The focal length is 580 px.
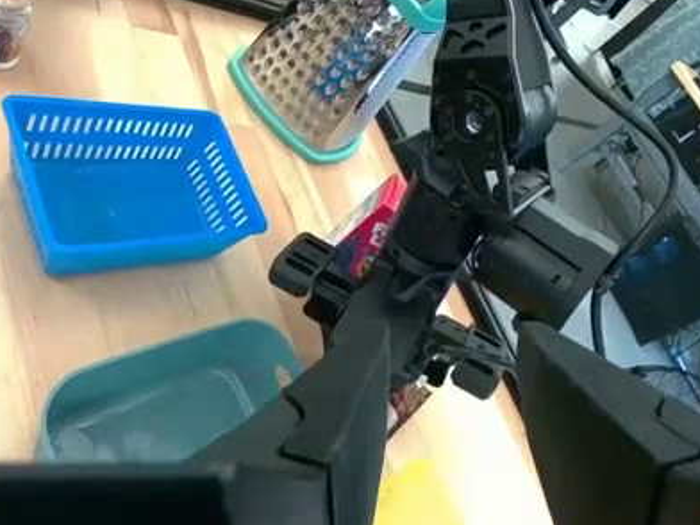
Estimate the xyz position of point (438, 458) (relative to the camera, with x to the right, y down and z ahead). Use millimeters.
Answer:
(78, 171, 505)

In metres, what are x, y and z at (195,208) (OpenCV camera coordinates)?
(-0.124, -0.045, 0.485)

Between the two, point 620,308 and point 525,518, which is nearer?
point 525,518

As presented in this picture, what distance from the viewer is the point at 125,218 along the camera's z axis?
444 millimetres

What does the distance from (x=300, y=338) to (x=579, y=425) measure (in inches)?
16.46

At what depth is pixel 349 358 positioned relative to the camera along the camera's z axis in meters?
0.09

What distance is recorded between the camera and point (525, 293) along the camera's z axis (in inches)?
12.87

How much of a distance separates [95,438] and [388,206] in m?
0.25

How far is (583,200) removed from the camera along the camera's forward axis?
125.14 inches

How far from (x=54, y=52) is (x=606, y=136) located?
3220 mm

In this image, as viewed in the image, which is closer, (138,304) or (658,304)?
(138,304)

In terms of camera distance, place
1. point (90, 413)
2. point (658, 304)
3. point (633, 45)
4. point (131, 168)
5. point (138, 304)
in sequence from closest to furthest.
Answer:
point (90, 413) < point (138, 304) < point (131, 168) < point (658, 304) < point (633, 45)

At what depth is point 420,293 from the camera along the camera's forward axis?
1.223 ft

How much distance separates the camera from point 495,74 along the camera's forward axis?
0.975 feet

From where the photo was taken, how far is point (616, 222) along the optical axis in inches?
129.40

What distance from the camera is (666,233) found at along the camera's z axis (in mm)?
2679

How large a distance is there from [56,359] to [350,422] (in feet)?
1.15

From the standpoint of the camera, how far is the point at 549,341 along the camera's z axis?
0.09 metres

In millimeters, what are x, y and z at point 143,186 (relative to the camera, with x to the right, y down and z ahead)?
(-159, -60, 466)

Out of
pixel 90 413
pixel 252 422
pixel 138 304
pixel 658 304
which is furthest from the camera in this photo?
pixel 658 304

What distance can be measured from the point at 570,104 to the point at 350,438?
419.6 centimetres

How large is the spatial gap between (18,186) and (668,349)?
10.266 feet

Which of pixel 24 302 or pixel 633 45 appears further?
pixel 633 45
